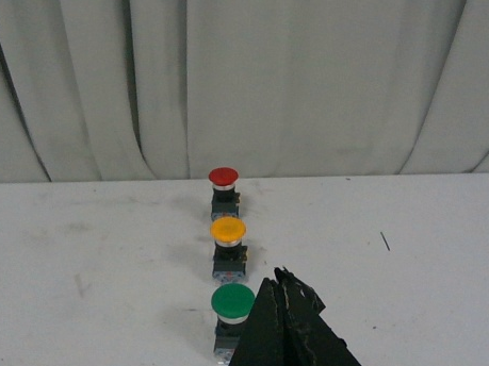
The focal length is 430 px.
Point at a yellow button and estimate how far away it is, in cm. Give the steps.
Location: (228, 229)
Opposite edges: (211, 229), (245, 229)
Size in pixels = 245 - 211 = 34 px
Real size ~ 3.6 cm
Depth = focal length * real size / size in pixels = 430 * 3.6 / 34 = 45.5 cm
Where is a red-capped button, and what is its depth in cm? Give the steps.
Location: (223, 176)
Opposite edges: (209, 177), (238, 177)
Size in pixels = 238 - 209 = 29 px
Real size ~ 3.6 cm
Depth = focal length * real size / size in pixels = 430 * 3.6 / 29 = 53.4 cm
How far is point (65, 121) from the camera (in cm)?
60.7
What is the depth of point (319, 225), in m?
0.569
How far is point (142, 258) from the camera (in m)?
0.526
